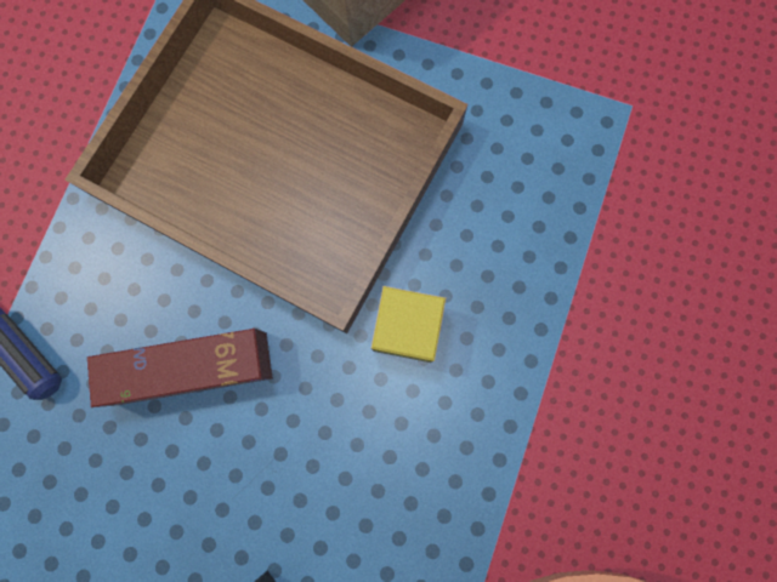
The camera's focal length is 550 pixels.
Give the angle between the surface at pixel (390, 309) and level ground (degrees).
0
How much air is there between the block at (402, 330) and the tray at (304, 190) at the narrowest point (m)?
0.007
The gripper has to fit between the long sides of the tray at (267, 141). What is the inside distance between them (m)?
0.120
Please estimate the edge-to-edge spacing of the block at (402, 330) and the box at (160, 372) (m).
0.052
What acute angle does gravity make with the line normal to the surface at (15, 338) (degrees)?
53
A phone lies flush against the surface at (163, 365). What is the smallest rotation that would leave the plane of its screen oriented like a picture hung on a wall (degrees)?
90
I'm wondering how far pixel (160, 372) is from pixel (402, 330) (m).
0.114
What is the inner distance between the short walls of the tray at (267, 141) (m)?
0.149
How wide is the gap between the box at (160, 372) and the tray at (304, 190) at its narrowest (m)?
0.019
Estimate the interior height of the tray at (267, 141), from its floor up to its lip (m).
0.017
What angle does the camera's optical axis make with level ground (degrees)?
81
